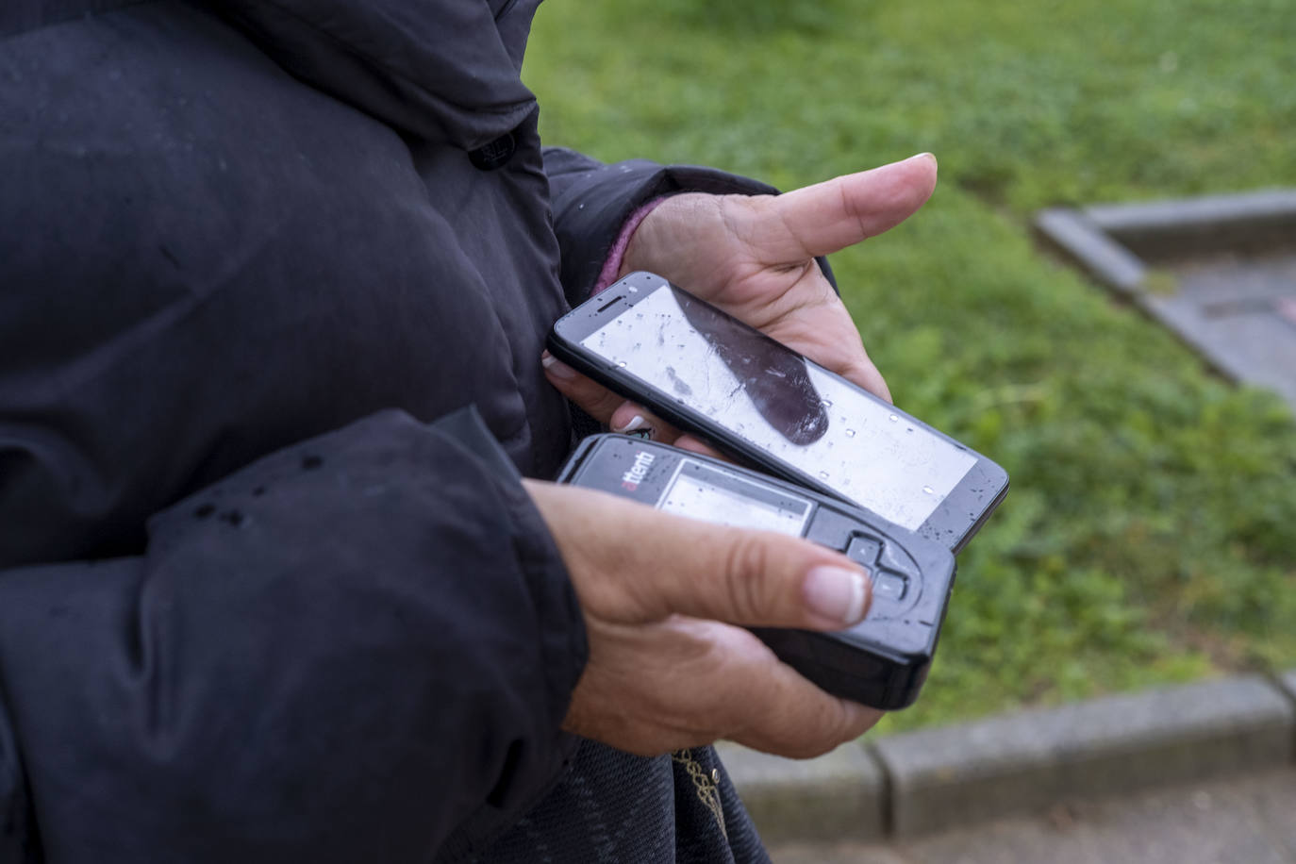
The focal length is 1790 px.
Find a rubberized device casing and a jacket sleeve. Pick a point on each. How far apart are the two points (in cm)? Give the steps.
Rubberized device casing: pixel (832, 524), depth ≈ 47.9 cm
Jacket sleeve: pixel (614, 201), depth ≈ 56.1 cm
Gap across the image ≈ 11.4 cm
Depth gap = 56.1 − 47.9 = 8.2 cm
Total distance = √(gap across the image² + depth gap²) = √(11.4² + 8.2²) = 14.0 cm
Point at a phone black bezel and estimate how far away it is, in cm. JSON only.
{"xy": [727, 441], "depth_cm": 53.8}
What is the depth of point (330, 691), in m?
0.387
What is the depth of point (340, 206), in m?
0.429
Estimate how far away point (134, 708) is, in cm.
38.1
